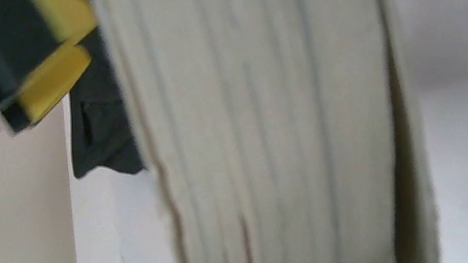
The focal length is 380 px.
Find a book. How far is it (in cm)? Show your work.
Position in the image: (247, 15)
Edges: (142, 152), (414, 100)
Apparent size = sqrt((414 - 142)**2 + (152 - 100)**2) = 277 px
True size ~ 3.7 cm
Distance = focal length * true size / apparent size = 380 * 3.7 / 277 = 5.1 cm
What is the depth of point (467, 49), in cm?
27.9
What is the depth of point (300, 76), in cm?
4.8
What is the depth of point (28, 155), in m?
0.829
